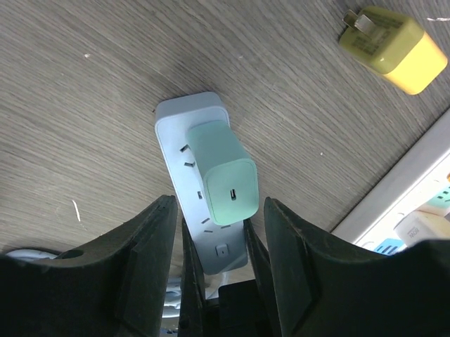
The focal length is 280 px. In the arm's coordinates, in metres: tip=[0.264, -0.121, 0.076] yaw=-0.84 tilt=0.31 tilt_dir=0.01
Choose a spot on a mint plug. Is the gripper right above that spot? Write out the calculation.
Mint plug: at (223, 175)
Going straight down, the gripper lands at: (219, 203)
Offset right in the picture ≈ 0.002 m
Offset up in the picture ≈ 0.021 m
Picture right, in the arm's axes = (cos(yaw), sin(yaw)) = (cos(-0.84), sin(-0.84)) = (0.667, -0.745)
Picture up, in the arm's axes = (-sin(yaw), cos(yaw)) = (0.745, 0.667)
Move = offset right × picture right + offset up × picture up = 0.002 × (0.667, -0.745) + 0.021 × (0.745, 0.667) = (0.017, 0.013) m
New position = tip + move = (0.264, -0.121) + (0.017, 0.013) = (0.281, -0.108) m
Distance to move = √(0.017² + 0.013²) = 0.021 m
Lined up (within 0.02 m)? 0.021 ≥ 0.02, so no
